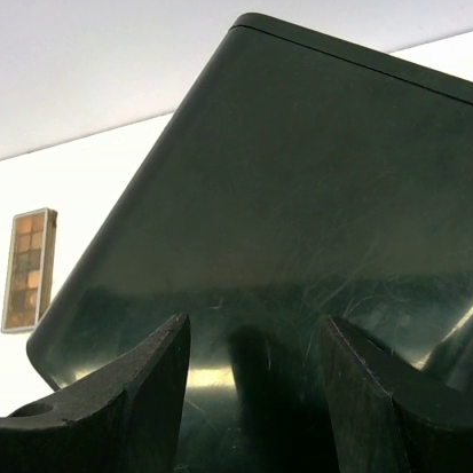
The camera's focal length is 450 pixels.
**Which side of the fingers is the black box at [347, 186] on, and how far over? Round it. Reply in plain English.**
The arm's lateral step to align the jaws with the black box at [347, 186] is 0.03 metres right.

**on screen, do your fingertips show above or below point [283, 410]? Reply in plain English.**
The fingertips appear above point [283, 410] in the frame.

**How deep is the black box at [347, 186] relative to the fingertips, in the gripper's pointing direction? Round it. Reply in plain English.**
Only counting the approach direction, the black box at [347, 186] is forward of the fingertip plane by 0.05 metres.

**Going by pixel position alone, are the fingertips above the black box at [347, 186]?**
No.

